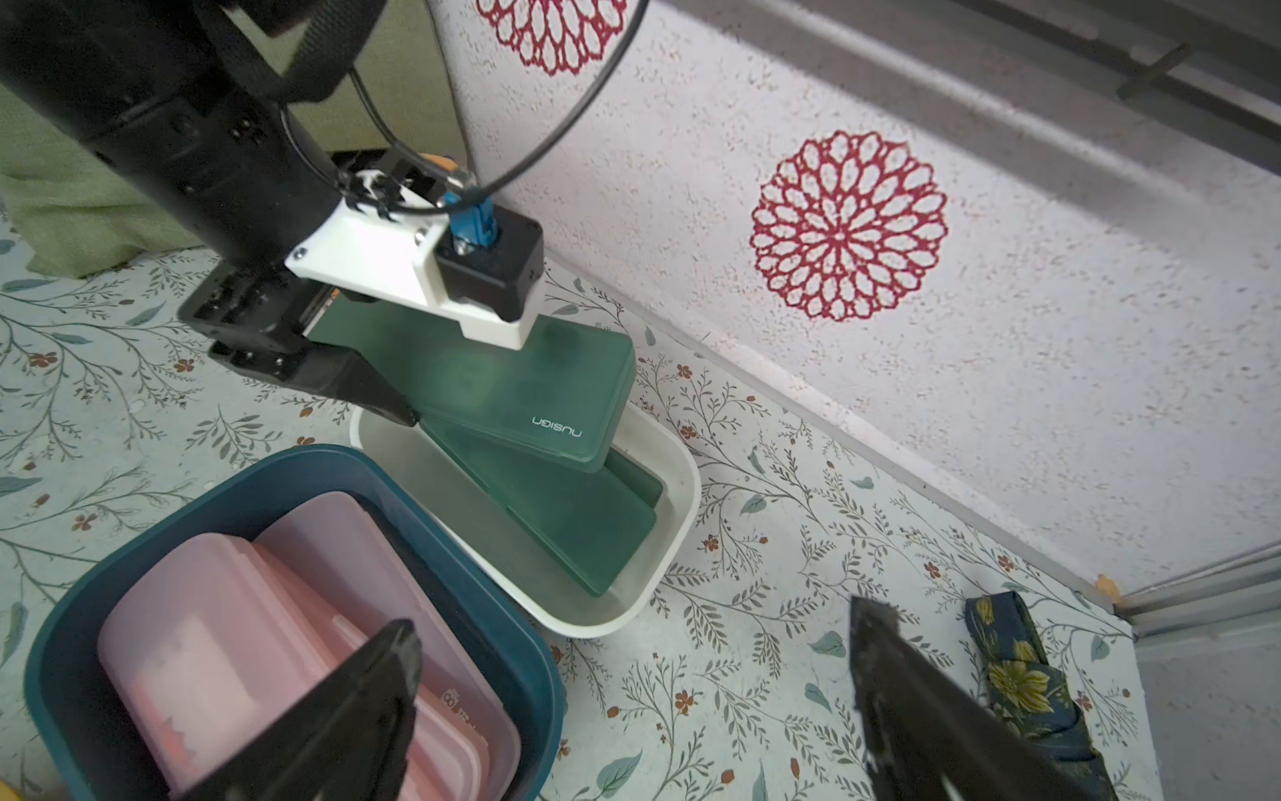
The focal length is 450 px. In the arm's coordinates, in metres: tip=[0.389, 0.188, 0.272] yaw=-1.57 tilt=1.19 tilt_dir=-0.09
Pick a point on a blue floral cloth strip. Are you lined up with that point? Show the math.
Blue floral cloth strip: pixel (1034, 705)
Spot straight below the gripper: (559, 743)
Gap right in the picture ≈ 0.349 m
Gap up in the picture ≈ 0.033 m
Picture right, in the arm's axes = (cos(yaw), sin(yaw)) = (cos(-1.57), sin(-1.57)) = (0.001, -1.000)
Picture up, in the arm's axes = (-sin(yaw), cos(yaw)) = (1.000, 0.001)
Move = gap right × picture right + gap up × picture up = 0.349 × (0.001, -1.000) + 0.033 × (1.000, 0.001) = (0.033, -0.349) m
Target = tip + move = (0.389, 0.188) + (0.033, -0.349) = (0.422, -0.161) m
Length of the move = √(0.033² + (-0.349)²) = 0.351 m
Lined up (within 0.02 m)? 0.351 ≥ 0.02, so no
